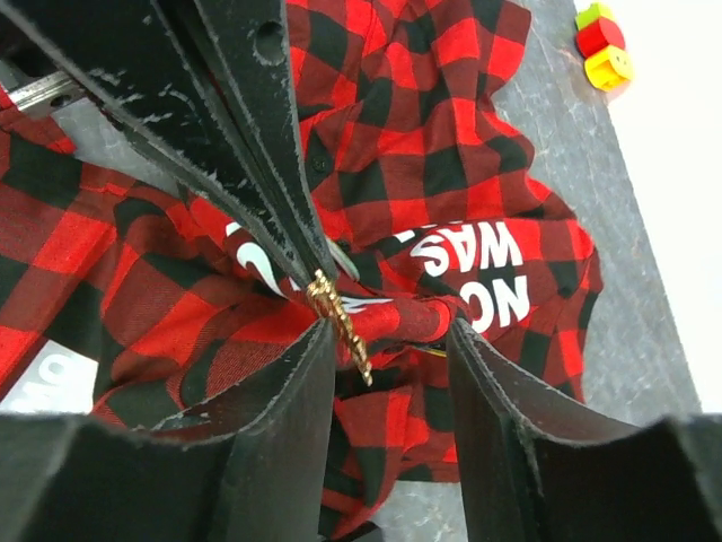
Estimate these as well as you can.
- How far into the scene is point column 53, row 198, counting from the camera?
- 30.9 cm
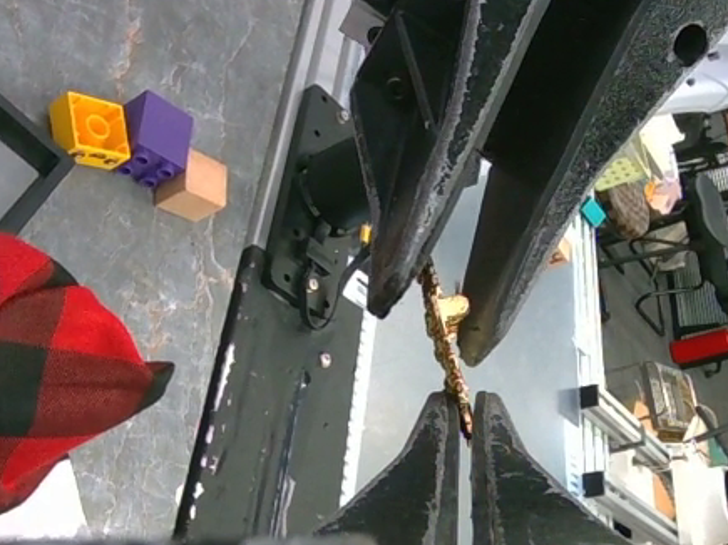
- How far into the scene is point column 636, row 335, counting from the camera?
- 367.4 cm
